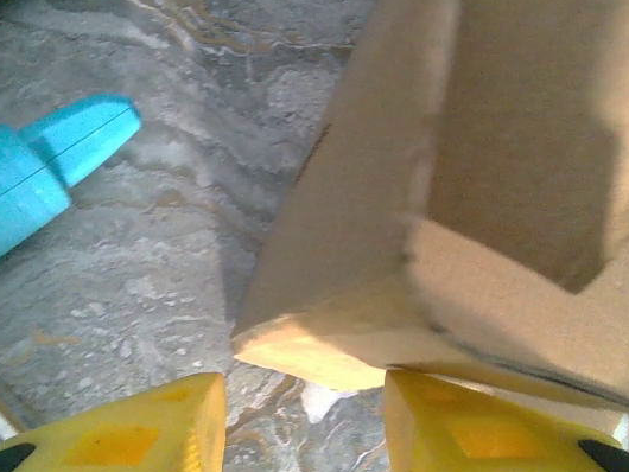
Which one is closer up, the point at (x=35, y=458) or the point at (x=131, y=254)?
point at (x=35, y=458)
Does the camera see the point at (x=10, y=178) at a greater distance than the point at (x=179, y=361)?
No
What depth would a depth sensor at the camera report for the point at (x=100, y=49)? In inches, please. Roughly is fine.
7
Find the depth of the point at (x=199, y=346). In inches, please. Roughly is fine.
6
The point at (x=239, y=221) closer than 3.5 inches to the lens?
No
